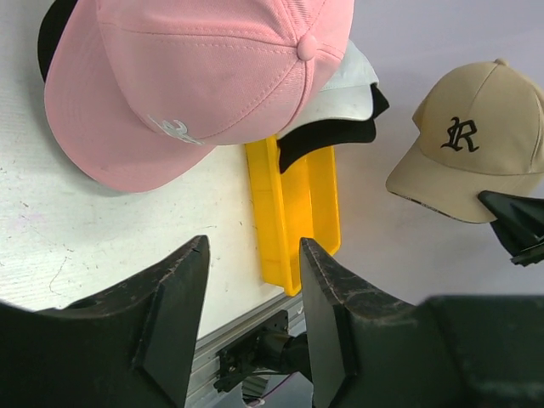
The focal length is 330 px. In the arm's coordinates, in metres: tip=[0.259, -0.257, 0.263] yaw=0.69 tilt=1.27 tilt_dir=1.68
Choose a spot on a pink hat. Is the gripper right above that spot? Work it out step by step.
Pink hat: at (155, 82)
Going straight down, the gripper lands at: (4, 233)
Error right in the picture ≈ 0.021 m
Error up in the picture ≈ 0.101 m
Picture right, in the arm's axes = (cos(yaw), sin(yaw)) = (cos(0.69), sin(0.69)) = (0.771, 0.637)
Picture up, in the arm's axes = (-sin(yaw), cos(yaw)) = (-0.637, 0.771)
Move = error right × picture right + error up × picture up = 0.021 × (0.771, 0.637) + 0.101 × (-0.637, 0.771) = (-0.048, 0.091) m
Target = tip + move = (0.259, -0.257) + (-0.048, 0.091) = (0.211, -0.166) m
Length of the move = √((-0.048)² + 0.091²) = 0.103 m
Lined up (within 0.02 m)? 0.103 ≥ 0.02, so no
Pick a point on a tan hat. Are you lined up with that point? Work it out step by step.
Tan hat: at (478, 121)
Going straight down, the gripper lands at: (4, 233)
Error right in the picture ≈ 0.364 m
Error up in the picture ≈ 0.136 m
Picture right, in the arm's axes = (cos(yaw), sin(yaw)) = (cos(0.69), sin(0.69)) = (0.771, 0.637)
Picture up, in the arm's axes = (-sin(yaw), cos(yaw)) = (-0.637, 0.771)
Move = error right × picture right + error up × picture up = 0.364 × (0.771, 0.637) + 0.136 × (-0.637, 0.771) = (0.194, 0.337) m
Target = tip + move = (0.259, -0.257) + (0.194, 0.337) = (0.453, 0.080) m
Length of the move = √(0.194² + 0.337²) = 0.389 m
Lined up (within 0.02 m)? 0.389 ≥ 0.02, so no
